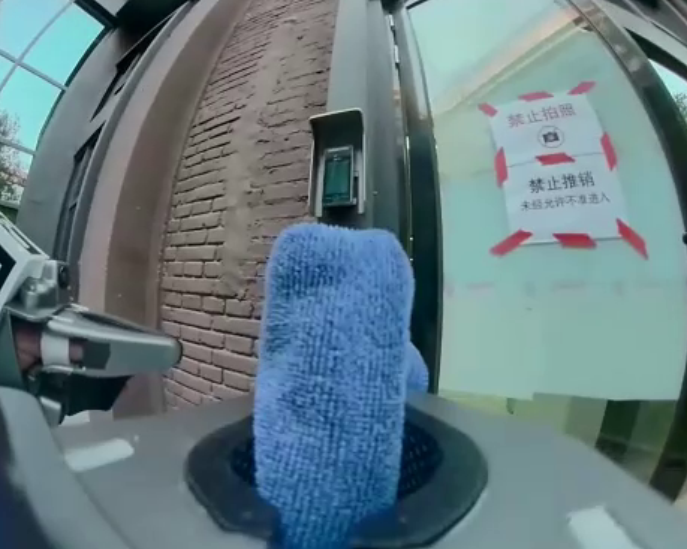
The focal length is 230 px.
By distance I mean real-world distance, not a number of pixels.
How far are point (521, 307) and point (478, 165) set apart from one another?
39.6 centimetres

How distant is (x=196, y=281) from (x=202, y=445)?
0.91m

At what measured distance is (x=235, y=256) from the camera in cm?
74.6

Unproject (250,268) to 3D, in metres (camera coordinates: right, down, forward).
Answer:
(-0.312, -0.020, 0.727)

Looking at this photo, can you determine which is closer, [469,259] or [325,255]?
[325,255]

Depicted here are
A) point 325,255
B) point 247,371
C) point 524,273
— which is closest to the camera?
point 325,255

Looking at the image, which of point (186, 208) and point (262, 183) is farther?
point (186, 208)

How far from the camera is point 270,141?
2.493 feet

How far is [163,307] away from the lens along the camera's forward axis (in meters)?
0.83

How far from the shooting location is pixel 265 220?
28.68 inches

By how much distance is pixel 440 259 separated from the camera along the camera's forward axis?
60.2cm

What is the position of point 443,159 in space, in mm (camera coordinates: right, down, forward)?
(306, -351, 613)

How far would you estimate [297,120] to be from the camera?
0.74 m

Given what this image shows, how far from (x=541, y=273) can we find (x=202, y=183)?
119.2cm

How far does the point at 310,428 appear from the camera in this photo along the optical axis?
0.05 m

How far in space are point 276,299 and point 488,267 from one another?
1.973 ft

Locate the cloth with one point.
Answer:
(330, 376)

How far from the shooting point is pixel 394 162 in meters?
0.64
